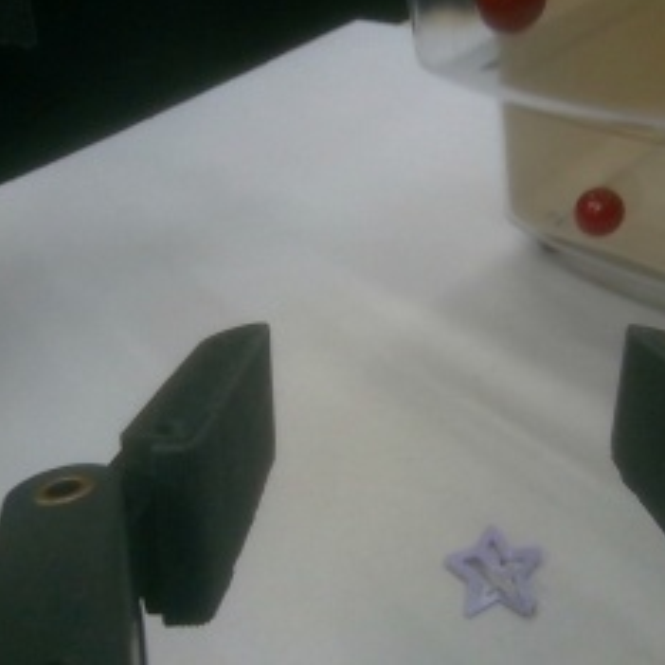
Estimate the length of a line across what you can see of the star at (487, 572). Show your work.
True size ~ 2.5 cm
Edges: (450, 572), (532, 572)
Size in the image = 532 - 450 = 82 px
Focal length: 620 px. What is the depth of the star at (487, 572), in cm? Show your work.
Distance = focal length * true size / size in the image = 620 * 2.5 / 82 = 18.9 cm
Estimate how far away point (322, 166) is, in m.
0.409
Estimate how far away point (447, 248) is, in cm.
31.8
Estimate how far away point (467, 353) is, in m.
0.261
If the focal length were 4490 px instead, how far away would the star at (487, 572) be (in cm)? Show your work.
Distance = focal length * true size / size in the image = 4490 * 2.5 / 82 = 136.9 cm
